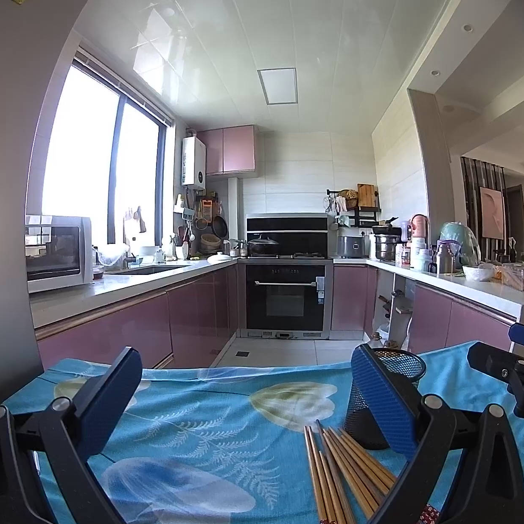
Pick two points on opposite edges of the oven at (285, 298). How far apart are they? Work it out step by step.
True span ≈ 83.1 cm
Opposite edges: (243, 297), (329, 300)
Span in pixels = √((329 − 243)² + (300 − 297)²) = 86 px
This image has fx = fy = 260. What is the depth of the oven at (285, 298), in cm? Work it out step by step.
Distance = focal length × true span / span in pixels = 260 × 83.1 / 86 = 251.2 cm
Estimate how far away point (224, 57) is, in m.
1.404
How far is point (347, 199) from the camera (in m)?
2.709
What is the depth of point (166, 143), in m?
2.323
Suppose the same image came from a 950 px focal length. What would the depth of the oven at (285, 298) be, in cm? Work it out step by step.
Distance = focal length × true span / span in pixels = 950 × 83.1 / 86 = 918.0 cm
